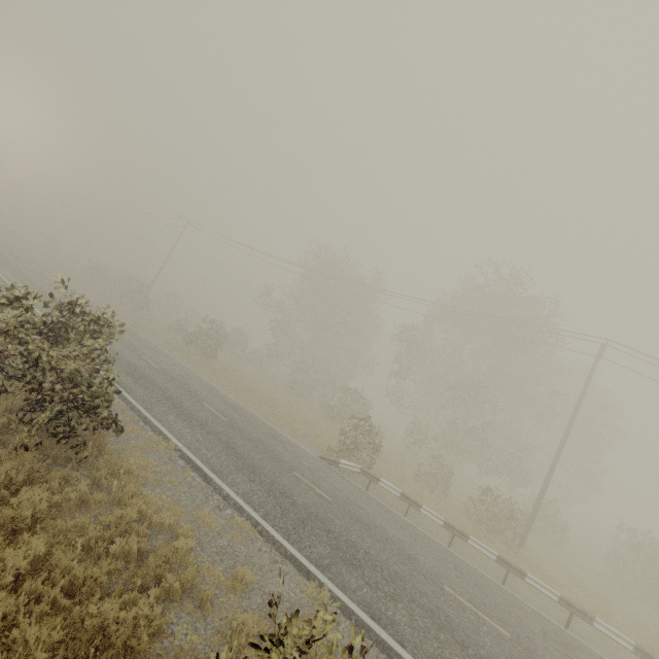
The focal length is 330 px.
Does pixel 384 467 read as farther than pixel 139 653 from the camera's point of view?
Yes

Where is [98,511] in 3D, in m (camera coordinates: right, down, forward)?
(-4.62, 3.63, 6.59)

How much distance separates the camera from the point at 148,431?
35.2 ft

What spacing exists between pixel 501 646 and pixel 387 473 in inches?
453

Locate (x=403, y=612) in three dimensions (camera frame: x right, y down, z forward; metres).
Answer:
(1.70, 6.51, 7.59)

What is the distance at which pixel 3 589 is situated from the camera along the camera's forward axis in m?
4.64

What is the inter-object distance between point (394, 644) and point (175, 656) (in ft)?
14.1

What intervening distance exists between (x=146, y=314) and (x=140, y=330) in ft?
39.9

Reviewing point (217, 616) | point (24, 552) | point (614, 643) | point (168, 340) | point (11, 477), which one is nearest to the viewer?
point (24, 552)

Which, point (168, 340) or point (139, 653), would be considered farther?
point (168, 340)

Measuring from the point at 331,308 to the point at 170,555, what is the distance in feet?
88.6

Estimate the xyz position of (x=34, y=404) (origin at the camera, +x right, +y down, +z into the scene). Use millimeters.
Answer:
(-6330, 1602, 7070)

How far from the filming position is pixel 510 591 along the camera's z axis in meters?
11.6

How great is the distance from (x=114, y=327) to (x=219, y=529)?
5.57m

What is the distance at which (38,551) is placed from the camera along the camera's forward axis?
505 cm

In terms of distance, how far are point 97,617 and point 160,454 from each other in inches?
227

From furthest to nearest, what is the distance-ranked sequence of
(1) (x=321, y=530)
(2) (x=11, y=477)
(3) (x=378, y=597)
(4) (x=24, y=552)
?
(1) (x=321, y=530), (3) (x=378, y=597), (2) (x=11, y=477), (4) (x=24, y=552)

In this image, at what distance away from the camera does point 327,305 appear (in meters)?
32.1

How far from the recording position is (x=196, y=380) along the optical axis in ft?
62.5

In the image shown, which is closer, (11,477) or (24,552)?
(24,552)

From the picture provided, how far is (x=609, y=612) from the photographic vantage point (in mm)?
13867

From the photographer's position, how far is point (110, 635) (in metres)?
4.61

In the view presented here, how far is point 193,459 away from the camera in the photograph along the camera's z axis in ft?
33.0
